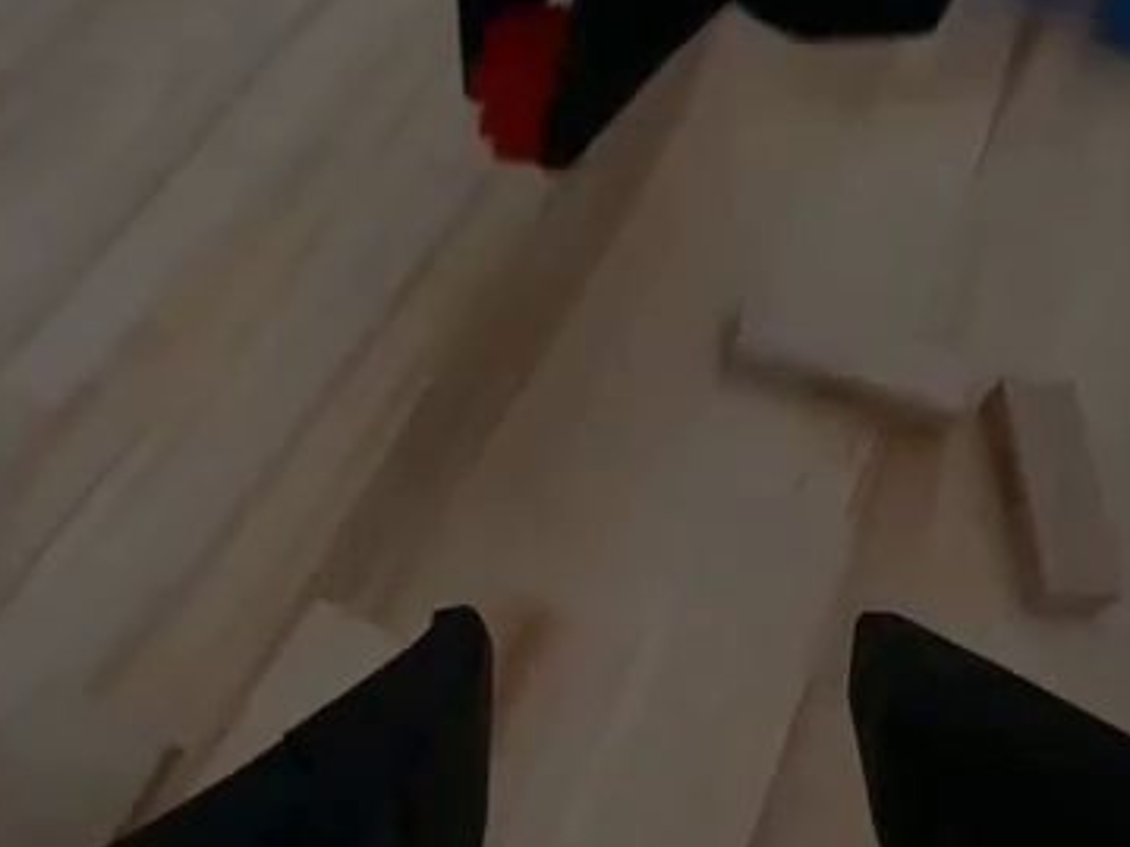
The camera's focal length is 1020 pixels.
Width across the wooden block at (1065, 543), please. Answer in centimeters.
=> The wooden block at (1065, 543) has a width of 3.1cm.
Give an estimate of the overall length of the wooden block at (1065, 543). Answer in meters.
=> Physically, the wooden block at (1065, 543) is about 0.077m in length.
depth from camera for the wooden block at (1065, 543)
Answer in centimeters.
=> The distance from the camera to the wooden block at (1065, 543) is 30.5cm.
